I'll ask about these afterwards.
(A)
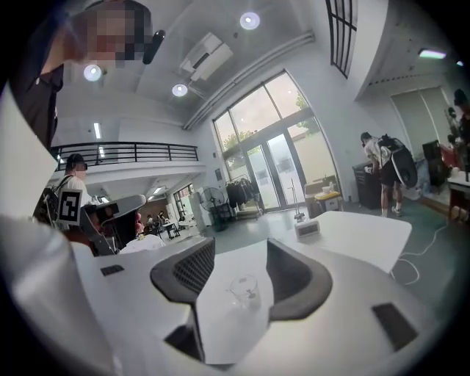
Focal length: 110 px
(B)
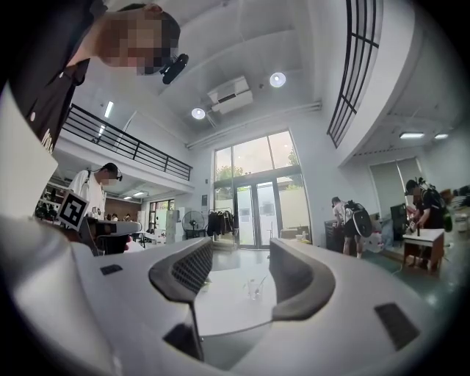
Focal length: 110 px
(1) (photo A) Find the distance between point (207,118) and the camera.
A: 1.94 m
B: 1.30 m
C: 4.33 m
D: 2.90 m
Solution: C
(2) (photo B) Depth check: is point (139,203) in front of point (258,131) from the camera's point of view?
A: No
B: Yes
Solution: A
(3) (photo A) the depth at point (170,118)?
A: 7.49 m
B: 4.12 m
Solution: B
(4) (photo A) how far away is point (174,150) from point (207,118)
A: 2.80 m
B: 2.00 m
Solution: B
